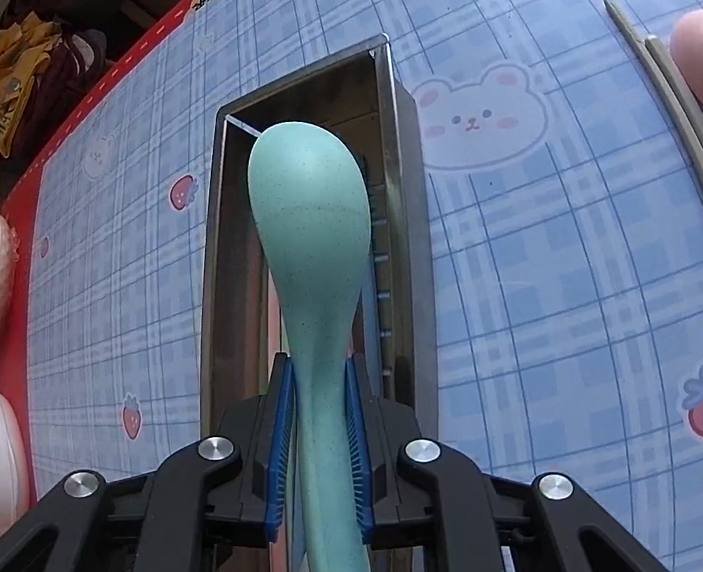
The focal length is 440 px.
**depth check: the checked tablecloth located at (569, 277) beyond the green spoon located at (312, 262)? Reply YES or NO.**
YES.

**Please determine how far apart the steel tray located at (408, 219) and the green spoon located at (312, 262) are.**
4.3 centimeters.

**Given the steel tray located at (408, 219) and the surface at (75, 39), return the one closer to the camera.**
The steel tray located at (408, 219).

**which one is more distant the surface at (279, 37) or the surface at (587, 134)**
The surface at (279, 37).

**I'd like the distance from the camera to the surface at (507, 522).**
7.0 centimeters.

